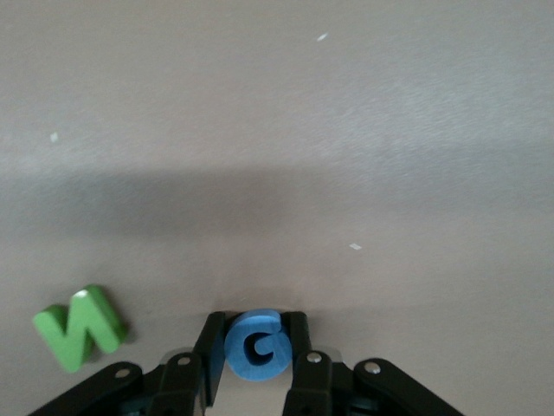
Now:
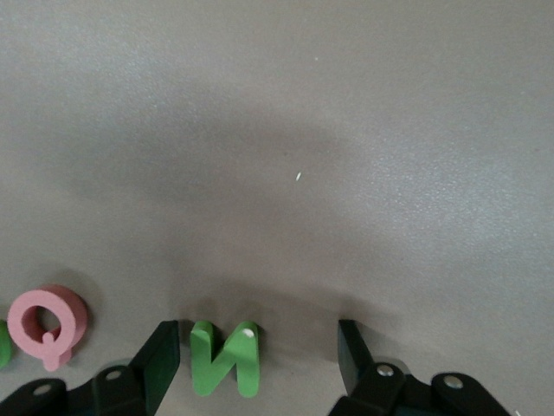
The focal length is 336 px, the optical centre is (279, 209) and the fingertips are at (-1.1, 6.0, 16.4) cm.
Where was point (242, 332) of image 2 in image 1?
[76, 295]
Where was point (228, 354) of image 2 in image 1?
[75, 322]
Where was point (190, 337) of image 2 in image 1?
[34, 320]
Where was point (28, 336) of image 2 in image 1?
out of view
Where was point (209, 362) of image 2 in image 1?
[62, 337]
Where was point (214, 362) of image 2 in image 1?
[67, 335]
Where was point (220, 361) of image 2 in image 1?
[72, 332]
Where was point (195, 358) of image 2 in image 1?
[49, 339]
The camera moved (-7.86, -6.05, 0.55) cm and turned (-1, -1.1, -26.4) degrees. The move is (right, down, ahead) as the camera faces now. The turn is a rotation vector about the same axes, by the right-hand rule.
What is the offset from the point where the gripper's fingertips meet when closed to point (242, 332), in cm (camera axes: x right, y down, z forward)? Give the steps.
In image 1: (76, 295)
Lens distortion: small
With the camera's turn undone = (76, 295) rotated by (1, 1.1, 26.4) degrees = (69, 192)
Shift in x = 69 - 242 = -173 px
Pixels from centre = 69 - 279 = -210 px
Depth = (focal length * move right - pixels from centre * move ahead) / shift = (336 * (-7.86) - (-210) * 0.55) / (-173) = (-2640.96 - (-115.5)) / (-173) = -2525.46 / (-173) = 14.6 cm
Right of the camera = (x - centre x) * depth / focal length = (242 - 279) * 14.6 / 336 = -1.6 cm
Down from the camera = (y - centre y) * depth / focal length = (332 - 209) * 14.6 / 336 = 5.3 cm
Offset = (right, down, depth) - fingertips = (-1.6, 5.3, 14.6) - (-1.1, 6.0, 16.4) = (-0.5, -0.7, -1.8) cm
Would closing now pinch that exact spot? yes
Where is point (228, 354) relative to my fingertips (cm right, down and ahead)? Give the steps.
In image 1: (75, 322)
Lens distortion: small
With the camera's turn undone = (75, 322) rotated by (1, 1.1, 26.4) degrees = (57, 215)
Shift in x = 57 - 228 = -171 px
Pixels from centre = 57 - 279 = -222 px
Depth = (focal length * move right - pixels from centre * move ahead) / shift = (336 * (-7.86) - (-222) * 0.55) / (-171) = (-2640.96 - (-122.1)) / (-171) = -2518.86 / (-171) = 14.7 cm
Right of the camera = (x - centre x) * depth / focal length = (228 - 279) * 14.7 / 336 = -2.2 cm
Down from the camera = (y - centre y) * depth / focal length = (354 - 209) * 14.7 / 336 = 6.3 cm
Offset = (right, down, depth) - fingertips = (-2.2, 6.3, 14.7) - (-1.1, 6.0, 16.4) = (-1.1, 0.3, -1.7) cm
Would closing now pinch that exact spot? yes
